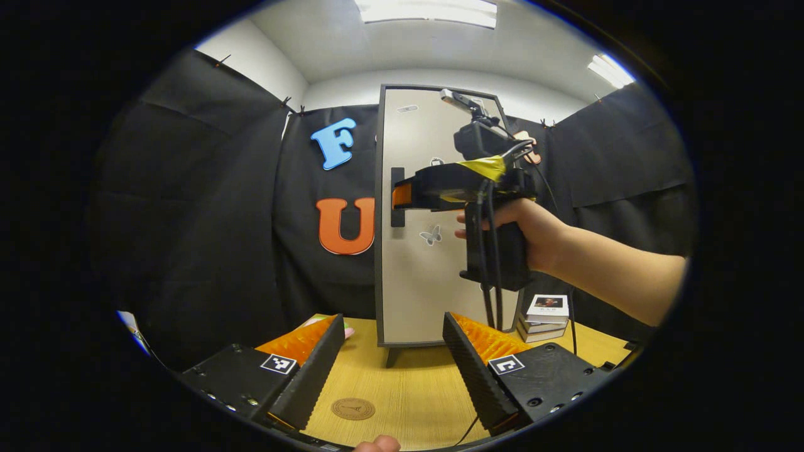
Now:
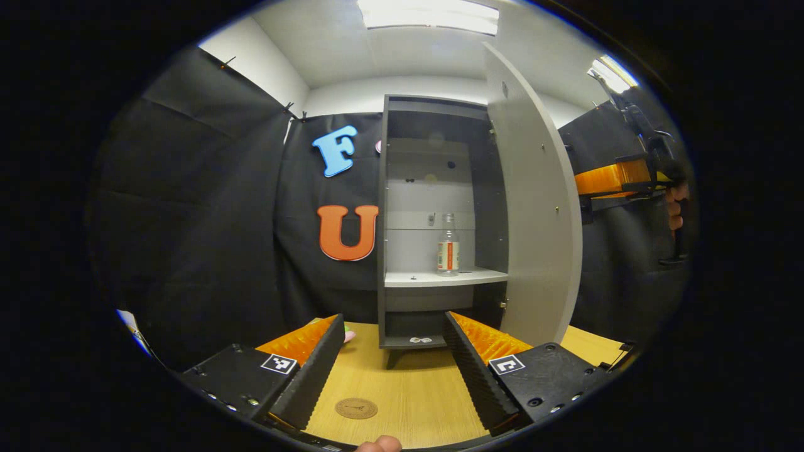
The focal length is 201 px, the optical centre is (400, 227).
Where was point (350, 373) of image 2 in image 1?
[348, 371]
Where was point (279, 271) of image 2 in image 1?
[279, 266]
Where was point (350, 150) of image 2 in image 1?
[349, 143]
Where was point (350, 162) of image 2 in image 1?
[349, 155]
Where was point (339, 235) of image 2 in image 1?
[338, 228]
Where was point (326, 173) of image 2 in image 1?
[325, 166]
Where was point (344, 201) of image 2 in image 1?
[343, 194]
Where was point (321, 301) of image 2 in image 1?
[321, 296]
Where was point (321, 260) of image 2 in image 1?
[320, 255]
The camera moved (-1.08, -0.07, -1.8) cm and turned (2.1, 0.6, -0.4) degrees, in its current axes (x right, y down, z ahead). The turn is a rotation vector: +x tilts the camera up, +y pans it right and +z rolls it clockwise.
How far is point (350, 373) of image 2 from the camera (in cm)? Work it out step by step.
Match in image 1: (348, 371)
Lens distortion: too large to triangulate
Estimated depth ≈ 41.1 cm
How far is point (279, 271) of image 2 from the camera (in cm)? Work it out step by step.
Match in image 1: (279, 266)
Lens distortion: too large to triangulate
Estimated depth ≈ 86.1 cm
